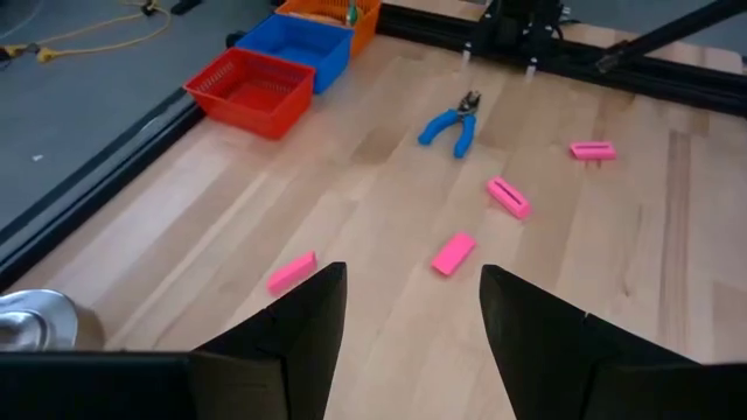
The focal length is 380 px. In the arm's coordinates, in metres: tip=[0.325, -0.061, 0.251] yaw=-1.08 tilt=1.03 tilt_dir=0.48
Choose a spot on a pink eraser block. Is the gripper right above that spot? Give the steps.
Pink eraser block: pixel (460, 245)
Spot straight below the gripper: below the picture
Offset right in the picture ~ 0.083 m
Offset up in the picture ~ 0.176 m
Picture right, in the arm's axes = (cos(yaw), sin(yaw)) = (cos(-1.08), sin(-1.08)) = (0.471, -0.882)
Picture up, in the arm's axes = (-sin(yaw), cos(yaw)) = (0.882, 0.471)
Move = offset right * picture right + offset up * picture up = 0.083 * (0.471, -0.882) + 0.176 * (0.882, 0.471) = (0.194, 0.010) m
Target = tip + move = (0.325, -0.061) + (0.194, 0.010) = (0.519, -0.051) m
Length of the move = sqrt(0.194**2 + 0.010**2) = 0.194 m
Lined up (within 0.02 m)? 0.194 >= 0.02, so no
